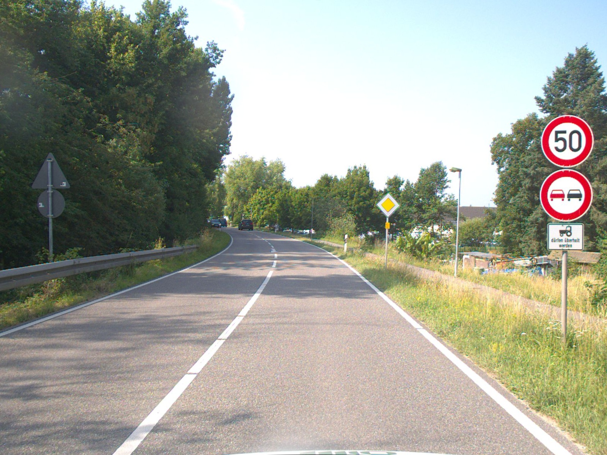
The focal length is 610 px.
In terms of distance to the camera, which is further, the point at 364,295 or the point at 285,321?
the point at 364,295

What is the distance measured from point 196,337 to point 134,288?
7.37 m

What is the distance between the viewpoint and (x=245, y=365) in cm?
708

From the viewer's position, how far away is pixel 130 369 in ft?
22.3

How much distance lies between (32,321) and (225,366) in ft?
14.6

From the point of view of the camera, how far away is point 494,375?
22.6 feet

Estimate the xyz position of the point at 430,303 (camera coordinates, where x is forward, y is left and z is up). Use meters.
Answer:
(11.69, -2.44, -1.39)

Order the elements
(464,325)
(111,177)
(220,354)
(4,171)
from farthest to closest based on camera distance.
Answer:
(111,177) → (4,171) → (464,325) → (220,354)

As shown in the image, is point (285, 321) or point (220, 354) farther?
point (285, 321)

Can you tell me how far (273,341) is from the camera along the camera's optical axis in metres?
8.61

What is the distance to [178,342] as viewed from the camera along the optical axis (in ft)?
27.6

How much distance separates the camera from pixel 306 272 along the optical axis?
21651 millimetres

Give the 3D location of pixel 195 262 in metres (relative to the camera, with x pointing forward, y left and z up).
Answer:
(26.04, 4.57, -1.43)

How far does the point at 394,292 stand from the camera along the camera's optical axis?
14.5 meters

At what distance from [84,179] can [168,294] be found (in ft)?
62.2

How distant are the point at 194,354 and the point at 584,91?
201 feet

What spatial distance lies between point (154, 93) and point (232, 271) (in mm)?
21092

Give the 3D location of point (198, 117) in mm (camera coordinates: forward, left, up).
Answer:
(46036, 7865, 7842)

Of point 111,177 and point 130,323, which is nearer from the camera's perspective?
point 130,323

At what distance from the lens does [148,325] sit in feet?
32.6

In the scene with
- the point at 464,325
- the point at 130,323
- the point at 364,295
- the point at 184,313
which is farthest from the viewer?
the point at 364,295

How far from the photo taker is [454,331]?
9034mm

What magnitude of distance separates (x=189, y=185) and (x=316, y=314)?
123 feet
